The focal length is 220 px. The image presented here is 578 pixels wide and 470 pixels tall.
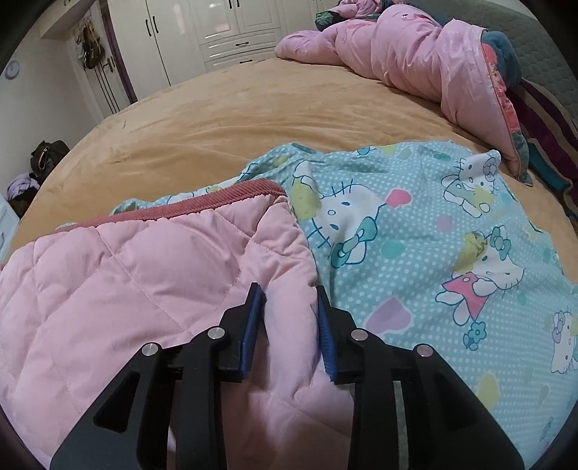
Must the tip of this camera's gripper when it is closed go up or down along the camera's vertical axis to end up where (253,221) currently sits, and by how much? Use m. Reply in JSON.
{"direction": "up", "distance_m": 0.048}

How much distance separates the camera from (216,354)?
68 millimetres

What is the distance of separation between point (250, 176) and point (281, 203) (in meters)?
0.08

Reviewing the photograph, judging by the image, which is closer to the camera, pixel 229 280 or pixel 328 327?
pixel 328 327

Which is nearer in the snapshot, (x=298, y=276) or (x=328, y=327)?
(x=328, y=327)

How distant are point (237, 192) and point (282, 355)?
12.3 centimetres

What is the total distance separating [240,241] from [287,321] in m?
0.07

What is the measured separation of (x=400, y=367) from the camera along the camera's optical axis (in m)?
0.06

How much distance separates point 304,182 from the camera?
0.625ft

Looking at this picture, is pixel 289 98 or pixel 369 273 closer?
pixel 369 273

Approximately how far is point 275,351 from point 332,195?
5.85 inches

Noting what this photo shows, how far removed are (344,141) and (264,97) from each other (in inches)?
12.12

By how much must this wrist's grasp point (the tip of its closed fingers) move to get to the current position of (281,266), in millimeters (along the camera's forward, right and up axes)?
(2, -5, 19)

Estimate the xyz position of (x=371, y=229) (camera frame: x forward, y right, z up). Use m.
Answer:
(0.172, 0.068, 0.007)

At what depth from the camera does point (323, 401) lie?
0.08m

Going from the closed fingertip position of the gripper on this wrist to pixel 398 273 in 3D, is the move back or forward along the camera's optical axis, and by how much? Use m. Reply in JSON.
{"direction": "forward", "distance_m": 0.021}

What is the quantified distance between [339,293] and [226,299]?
0.08 m

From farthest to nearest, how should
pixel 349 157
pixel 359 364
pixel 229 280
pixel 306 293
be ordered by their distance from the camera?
pixel 349 157 → pixel 229 280 → pixel 306 293 → pixel 359 364

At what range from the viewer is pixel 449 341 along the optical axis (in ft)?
0.38

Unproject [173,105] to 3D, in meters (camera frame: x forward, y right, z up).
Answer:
(0.587, -0.392, 0.452)

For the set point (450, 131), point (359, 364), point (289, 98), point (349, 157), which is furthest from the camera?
point (289, 98)

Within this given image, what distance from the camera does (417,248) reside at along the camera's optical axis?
0.16m

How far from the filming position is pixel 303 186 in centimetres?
18.9

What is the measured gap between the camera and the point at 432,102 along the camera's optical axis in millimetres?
387

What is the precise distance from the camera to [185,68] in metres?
1.52

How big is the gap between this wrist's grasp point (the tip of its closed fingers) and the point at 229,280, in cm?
4.1

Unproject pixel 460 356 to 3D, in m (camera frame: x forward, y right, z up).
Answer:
(0.105, 0.123, -0.085)
